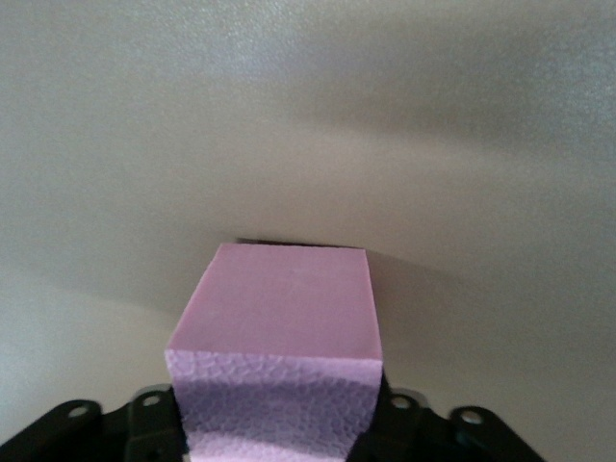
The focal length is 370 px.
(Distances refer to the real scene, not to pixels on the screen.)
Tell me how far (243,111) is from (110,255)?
10.0 cm

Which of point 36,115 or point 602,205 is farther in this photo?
point 36,115

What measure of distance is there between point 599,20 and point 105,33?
157 millimetres

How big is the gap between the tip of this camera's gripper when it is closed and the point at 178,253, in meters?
0.073

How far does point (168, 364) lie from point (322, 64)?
104 millimetres

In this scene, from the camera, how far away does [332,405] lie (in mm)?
108

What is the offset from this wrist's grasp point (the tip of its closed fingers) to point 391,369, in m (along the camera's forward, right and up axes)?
(0.012, 0.048, -0.001)

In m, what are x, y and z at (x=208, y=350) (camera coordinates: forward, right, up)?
(0.101, -0.028, -0.031)

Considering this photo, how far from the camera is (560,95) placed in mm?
114

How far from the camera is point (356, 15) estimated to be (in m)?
0.115

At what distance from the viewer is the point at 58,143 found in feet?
0.509

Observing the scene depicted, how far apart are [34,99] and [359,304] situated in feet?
0.494

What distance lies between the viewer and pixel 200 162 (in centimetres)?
14.7

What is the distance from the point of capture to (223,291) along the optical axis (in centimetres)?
12.3

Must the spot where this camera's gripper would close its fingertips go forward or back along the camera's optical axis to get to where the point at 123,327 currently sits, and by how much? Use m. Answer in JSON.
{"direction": "forward", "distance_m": 0.034}

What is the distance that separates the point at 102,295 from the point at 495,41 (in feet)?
0.661

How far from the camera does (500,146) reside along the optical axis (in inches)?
4.87

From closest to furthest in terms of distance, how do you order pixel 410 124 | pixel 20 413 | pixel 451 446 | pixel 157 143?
pixel 451 446, pixel 410 124, pixel 157 143, pixel 20 413

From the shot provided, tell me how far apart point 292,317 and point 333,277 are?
0.025 m

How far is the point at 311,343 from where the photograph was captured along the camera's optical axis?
4.10 inches

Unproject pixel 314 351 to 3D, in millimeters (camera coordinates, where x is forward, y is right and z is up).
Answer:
(101, 1, -32)

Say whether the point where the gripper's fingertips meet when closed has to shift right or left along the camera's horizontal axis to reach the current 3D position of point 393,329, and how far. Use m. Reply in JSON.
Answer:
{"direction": "right", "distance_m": 0.047}

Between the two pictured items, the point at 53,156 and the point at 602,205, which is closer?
the point at 602,205

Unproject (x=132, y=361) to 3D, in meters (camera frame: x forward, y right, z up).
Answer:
(0.209, -0.101, -0.071)

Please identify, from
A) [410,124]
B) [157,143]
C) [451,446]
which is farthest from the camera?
[157,143]

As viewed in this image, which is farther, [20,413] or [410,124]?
[20,413]

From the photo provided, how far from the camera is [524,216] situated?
0.133 metres
